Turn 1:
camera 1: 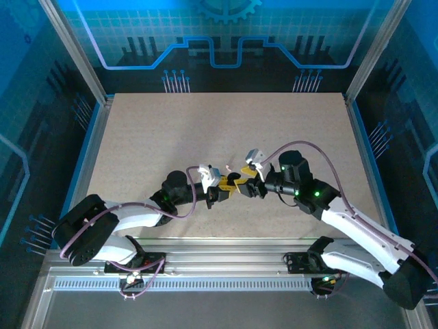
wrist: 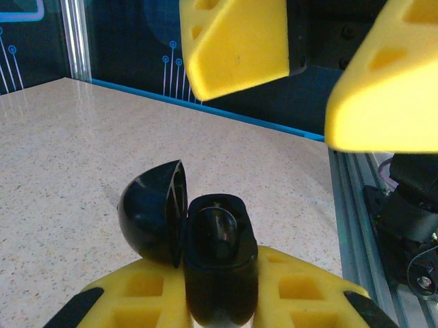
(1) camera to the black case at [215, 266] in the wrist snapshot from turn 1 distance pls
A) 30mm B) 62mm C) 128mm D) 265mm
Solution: B
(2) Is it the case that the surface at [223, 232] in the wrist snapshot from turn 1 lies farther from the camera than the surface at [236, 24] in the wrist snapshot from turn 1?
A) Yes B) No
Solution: B
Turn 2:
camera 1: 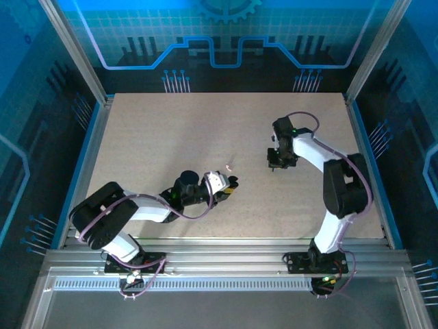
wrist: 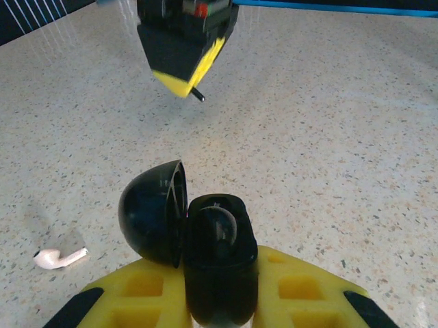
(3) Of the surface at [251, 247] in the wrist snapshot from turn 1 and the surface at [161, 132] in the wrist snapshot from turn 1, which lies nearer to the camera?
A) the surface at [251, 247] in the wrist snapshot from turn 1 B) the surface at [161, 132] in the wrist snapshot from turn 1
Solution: A
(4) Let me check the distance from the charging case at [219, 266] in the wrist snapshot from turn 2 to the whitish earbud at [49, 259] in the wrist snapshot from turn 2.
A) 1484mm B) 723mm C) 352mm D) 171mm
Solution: D
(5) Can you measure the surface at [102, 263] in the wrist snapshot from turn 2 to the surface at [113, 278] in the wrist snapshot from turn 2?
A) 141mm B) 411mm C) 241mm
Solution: A
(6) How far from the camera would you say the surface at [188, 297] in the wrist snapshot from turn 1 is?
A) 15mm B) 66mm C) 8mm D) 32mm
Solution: B
